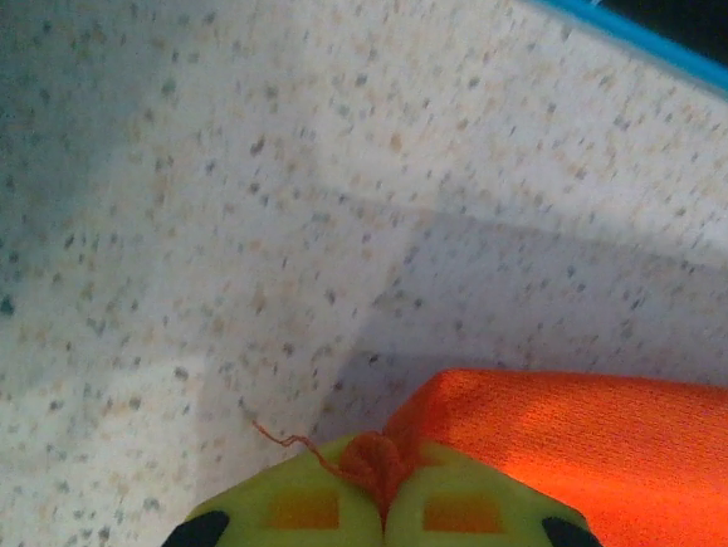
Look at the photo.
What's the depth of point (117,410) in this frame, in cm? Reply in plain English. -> From the viewpoint of this photo, point (117,410) is 12.5 cm away.
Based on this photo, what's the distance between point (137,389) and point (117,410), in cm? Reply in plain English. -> Measured in 3D, the distance from point (137,389) to point (117,410) is 0.7 cm.
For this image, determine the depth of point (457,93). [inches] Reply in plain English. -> Point (457,93) sits 6.1 in from the camera.
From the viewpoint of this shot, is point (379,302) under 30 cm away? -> yep
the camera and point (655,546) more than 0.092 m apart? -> yep
